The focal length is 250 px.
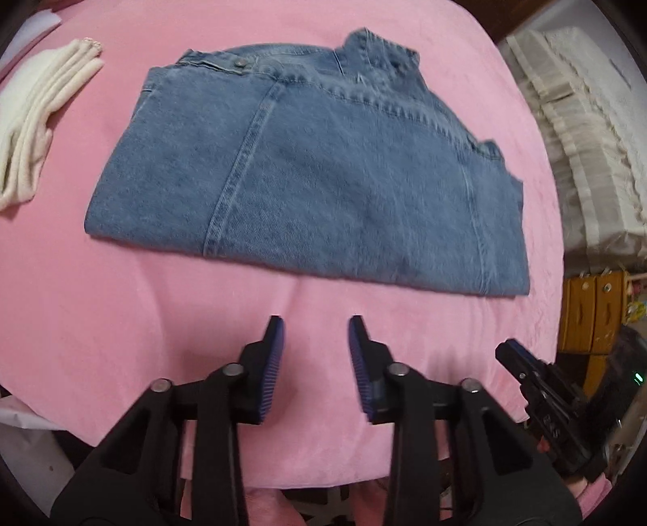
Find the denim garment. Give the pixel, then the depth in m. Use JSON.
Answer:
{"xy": [324, 182], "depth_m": 0.243}

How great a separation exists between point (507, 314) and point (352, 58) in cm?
48.9

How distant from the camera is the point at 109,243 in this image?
0.185 meters

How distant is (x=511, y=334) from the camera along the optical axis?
0.329m

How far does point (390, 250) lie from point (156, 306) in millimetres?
245

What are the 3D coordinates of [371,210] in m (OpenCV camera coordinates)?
(0.054, -0.053, 0.256)

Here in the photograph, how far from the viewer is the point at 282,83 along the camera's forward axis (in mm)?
252

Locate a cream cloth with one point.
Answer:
(37,121)

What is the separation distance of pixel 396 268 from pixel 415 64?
37.7cm

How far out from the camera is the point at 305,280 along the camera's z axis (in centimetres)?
23.6

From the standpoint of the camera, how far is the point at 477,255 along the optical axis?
302 mm

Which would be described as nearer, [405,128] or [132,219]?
[132,219]

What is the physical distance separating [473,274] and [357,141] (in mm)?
231

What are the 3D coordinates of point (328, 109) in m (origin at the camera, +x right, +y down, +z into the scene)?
(0.009, -0.182, 0.261)

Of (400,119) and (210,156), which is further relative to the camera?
(400,119)

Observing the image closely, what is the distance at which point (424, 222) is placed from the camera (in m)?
0.277

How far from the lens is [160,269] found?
0.655 feet

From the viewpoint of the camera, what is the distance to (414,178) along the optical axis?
0.282 m
